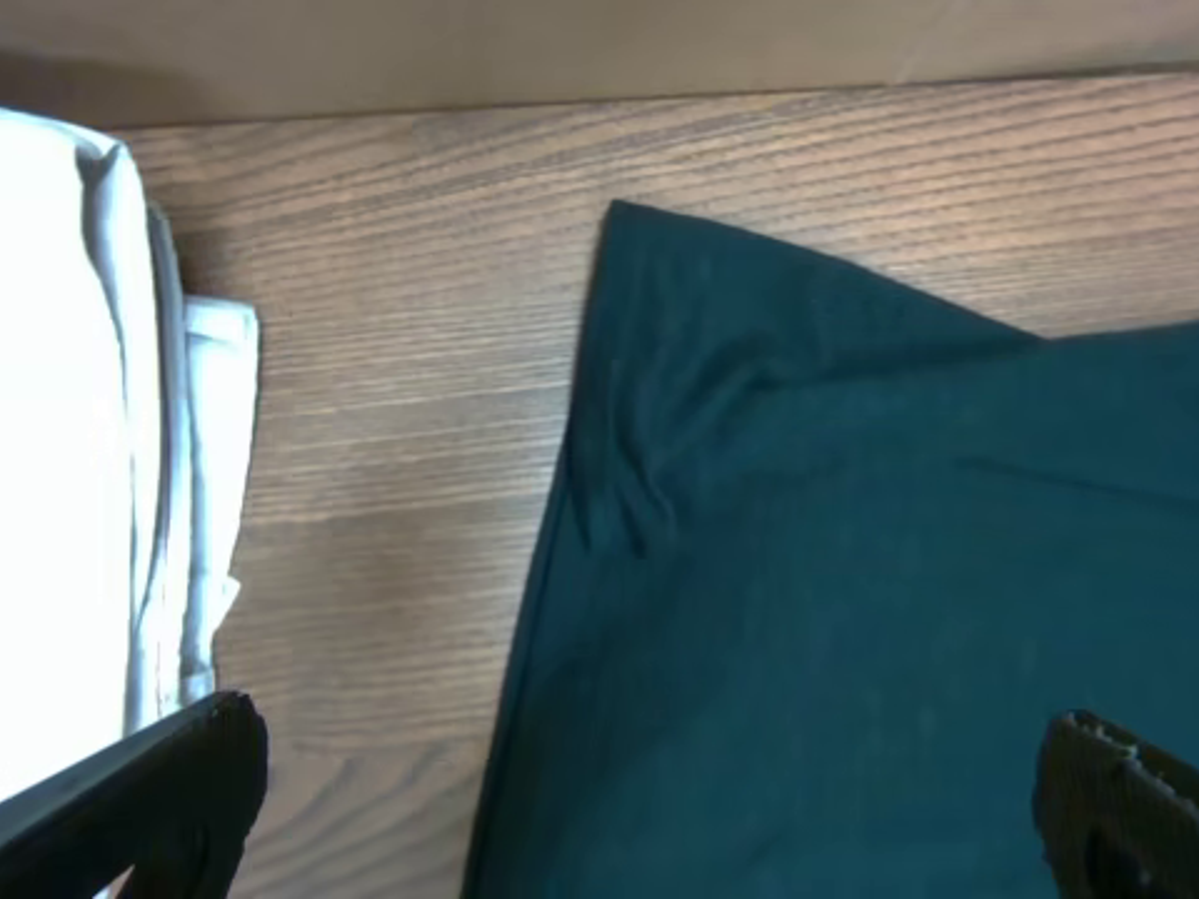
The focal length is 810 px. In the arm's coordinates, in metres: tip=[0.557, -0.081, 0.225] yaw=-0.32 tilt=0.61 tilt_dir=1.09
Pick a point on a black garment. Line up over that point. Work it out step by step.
Black garment: at (920, 528)
Going straight down, the gripper lands at: (586, 623)
Offset right in the image ≈ 0.138 m
Offset up in the image ≈ 0.038 m
Image right, in the arm's axes = (cos(yaw), sin(yaw)) = (cos(-0.32), sin(-0.32)) = (0.949, -0.315)
Image up, in the arm's axes = (-sin(yaw), cos(yaw)) = (0.315, 0.949)
Move = offset right · image right + offset up · image up = 0.138 · (0.949, -0.315) + 0.038 · (0.315, 0.949) = (0.143, -0.007) m
Target = tip + move = (0.557, -0.081) + (0.143, -0.007) = (0.700, -0.088) m
Length of the move = √(0.143² + (-0.007)²) = 0.143 m
Lined up before moving (within 0.02 m)? 0.143 ≥ 0.02, so no
